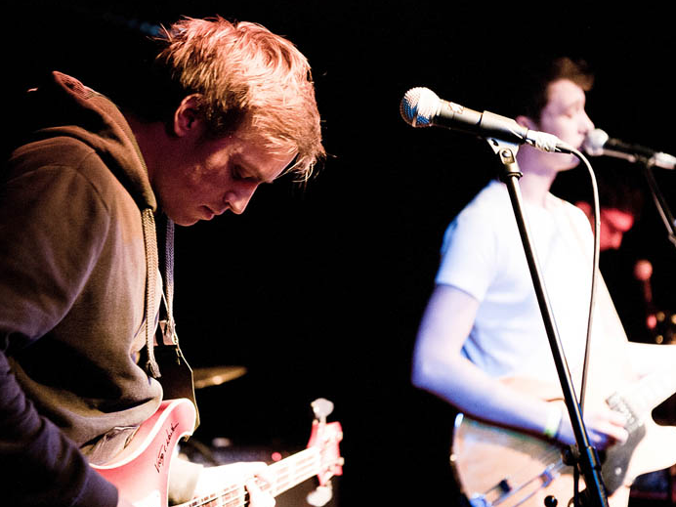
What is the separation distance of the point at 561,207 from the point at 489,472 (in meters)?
1.12

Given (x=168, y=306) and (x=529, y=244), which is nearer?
(x=529, y=244)

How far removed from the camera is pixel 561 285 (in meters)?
2.28

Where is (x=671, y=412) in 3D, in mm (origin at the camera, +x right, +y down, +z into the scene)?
(1456, 696, 2615)

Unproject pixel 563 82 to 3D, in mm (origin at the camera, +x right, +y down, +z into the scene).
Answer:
(927, -705, 2462)

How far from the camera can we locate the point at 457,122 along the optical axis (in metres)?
1.36

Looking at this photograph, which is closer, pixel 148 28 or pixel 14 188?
pixel 14 188

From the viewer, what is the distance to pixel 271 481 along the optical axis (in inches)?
78.1

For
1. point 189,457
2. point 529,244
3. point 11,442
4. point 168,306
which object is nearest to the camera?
point 11,442

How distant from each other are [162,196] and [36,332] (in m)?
0.56

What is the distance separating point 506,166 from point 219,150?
68cm

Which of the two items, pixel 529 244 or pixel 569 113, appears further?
pixel 569 113

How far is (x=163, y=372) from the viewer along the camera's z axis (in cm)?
184

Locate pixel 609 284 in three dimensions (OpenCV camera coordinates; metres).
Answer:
(1.26, 0.15, 2.79)

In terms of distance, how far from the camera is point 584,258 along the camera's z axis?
2384 millimetres

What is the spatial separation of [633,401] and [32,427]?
191cm

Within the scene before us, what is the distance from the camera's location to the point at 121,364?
4.18ft

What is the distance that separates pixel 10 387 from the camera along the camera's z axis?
3.24ft

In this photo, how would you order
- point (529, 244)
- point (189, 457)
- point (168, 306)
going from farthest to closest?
1. point (189, 457)
2. point (168, 306)
3. point (529, 244)

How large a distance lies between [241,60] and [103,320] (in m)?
0.70

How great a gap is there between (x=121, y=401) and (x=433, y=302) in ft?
4.01

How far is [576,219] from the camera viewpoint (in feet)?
8.19

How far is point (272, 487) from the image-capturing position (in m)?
2.00
